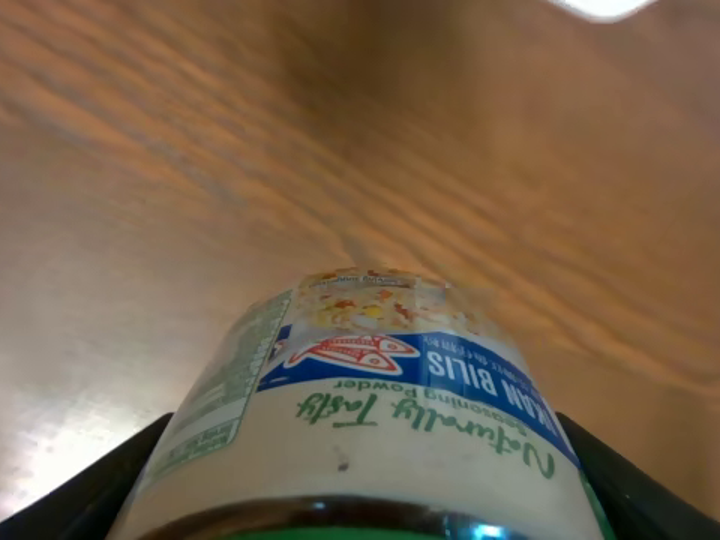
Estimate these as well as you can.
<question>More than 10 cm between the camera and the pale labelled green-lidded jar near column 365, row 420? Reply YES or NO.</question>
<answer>NO.</answer>
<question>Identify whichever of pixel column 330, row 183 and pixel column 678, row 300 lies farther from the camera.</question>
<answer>pixel column 678, row 300</answer>
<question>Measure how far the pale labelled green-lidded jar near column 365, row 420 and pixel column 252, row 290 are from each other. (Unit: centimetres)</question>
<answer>21.3</answer>
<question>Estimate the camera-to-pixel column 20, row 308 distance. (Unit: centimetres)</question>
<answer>23.0</answer>
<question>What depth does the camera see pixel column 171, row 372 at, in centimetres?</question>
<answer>25.8</answer>
